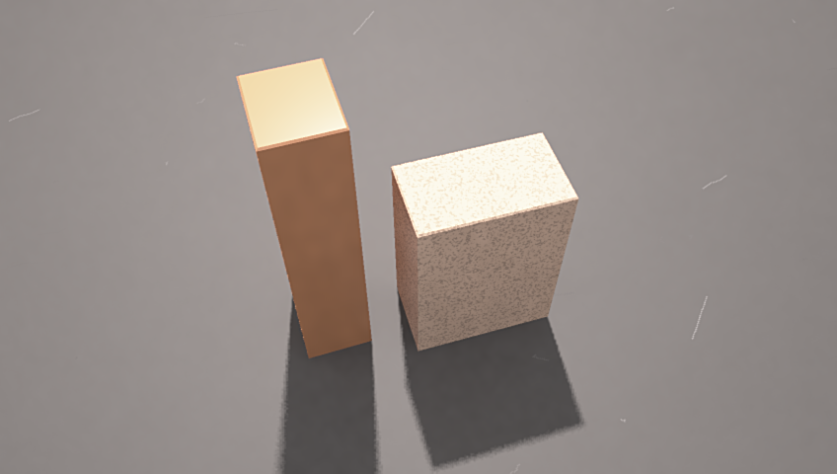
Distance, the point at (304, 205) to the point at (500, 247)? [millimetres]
approximately 87 millimetres
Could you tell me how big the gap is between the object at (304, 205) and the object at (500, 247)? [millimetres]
approximately 20 millimetres
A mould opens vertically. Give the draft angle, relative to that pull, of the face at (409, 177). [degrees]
approximately 90 deg
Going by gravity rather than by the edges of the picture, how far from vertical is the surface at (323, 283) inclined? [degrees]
approximately 0 deg
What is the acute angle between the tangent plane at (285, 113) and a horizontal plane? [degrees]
approximately 0 deg
